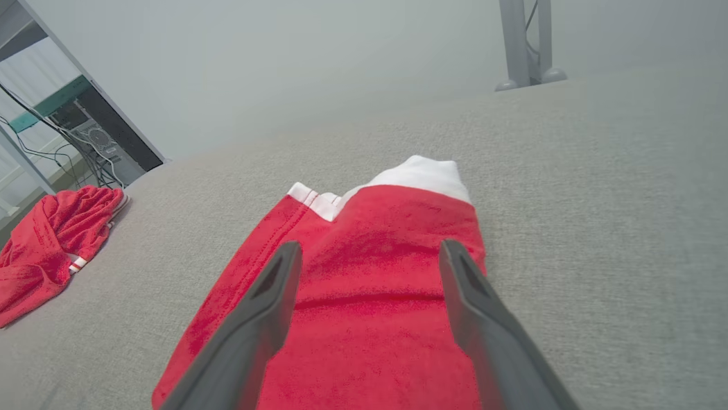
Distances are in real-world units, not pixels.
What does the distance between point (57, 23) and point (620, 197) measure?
3.626ft

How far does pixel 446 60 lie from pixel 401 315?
54.9 centimetres

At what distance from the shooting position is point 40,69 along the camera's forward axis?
1777 mm

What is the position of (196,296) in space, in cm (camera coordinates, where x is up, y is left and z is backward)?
(-7.2, 13.1, -27.1)

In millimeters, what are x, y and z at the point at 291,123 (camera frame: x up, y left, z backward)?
(188, 169, -792)

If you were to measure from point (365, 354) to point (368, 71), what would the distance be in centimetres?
59.2

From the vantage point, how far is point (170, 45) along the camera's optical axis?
724mm

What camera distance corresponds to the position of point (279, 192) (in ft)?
1.127

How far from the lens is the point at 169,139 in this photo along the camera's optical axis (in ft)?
3.134

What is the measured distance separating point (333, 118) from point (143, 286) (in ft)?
1.737

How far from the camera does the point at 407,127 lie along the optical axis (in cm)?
36.1

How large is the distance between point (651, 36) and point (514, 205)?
502mm

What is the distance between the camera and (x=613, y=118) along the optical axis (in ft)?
0.835

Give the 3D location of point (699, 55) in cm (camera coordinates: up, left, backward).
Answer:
(22.5, -50.5, -48.7)

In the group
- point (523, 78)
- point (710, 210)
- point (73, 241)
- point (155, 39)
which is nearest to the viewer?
point (710, 210)

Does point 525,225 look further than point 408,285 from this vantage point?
Yes

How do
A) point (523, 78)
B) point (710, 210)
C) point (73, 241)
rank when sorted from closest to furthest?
point (710, 210) < point (73, 241) < point (523, 78)

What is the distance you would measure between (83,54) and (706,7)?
48.14 inches

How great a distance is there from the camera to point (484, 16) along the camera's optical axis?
533mm

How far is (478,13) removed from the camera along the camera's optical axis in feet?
1.746

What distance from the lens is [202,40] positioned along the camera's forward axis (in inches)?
27.37

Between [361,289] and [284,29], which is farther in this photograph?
[284,29]

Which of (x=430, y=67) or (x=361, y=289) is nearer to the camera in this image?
(x=361, y=289)
